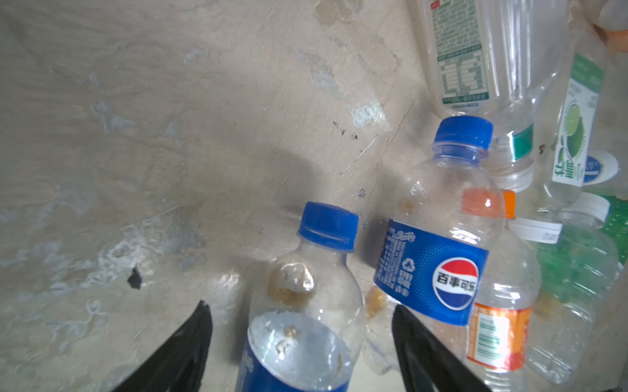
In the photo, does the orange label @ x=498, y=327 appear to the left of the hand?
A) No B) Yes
A)
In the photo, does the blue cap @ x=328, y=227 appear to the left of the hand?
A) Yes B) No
B)
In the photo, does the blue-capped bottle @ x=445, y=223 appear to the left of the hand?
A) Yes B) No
B)
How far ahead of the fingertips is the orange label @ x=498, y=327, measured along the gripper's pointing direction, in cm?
2.8 cm
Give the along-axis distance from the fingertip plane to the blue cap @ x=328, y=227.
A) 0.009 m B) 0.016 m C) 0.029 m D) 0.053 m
C)
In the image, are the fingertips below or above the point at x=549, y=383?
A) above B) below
A)
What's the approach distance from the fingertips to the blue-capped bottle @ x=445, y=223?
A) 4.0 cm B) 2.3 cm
A)
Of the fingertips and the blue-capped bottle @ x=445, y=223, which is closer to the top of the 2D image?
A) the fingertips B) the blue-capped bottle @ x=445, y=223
B)
